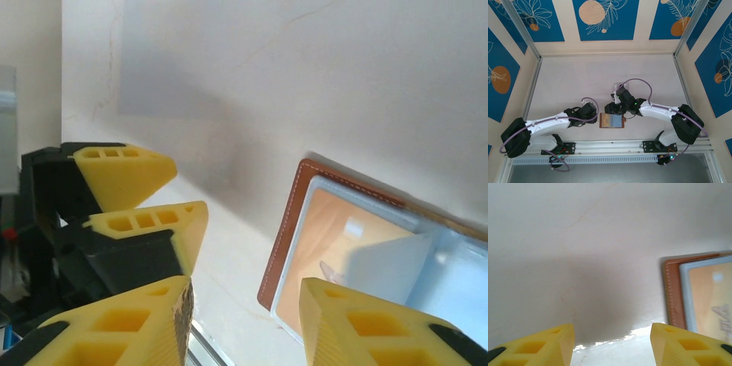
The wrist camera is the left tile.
How far to go forward till I'm level with the pale orange credit card @ [320, 240] (inches)? No need to be exact.
2 in.

Lateral offset direction of the pale orange credit card @ [320, 240] relative to the TCP: left or right?
Right.

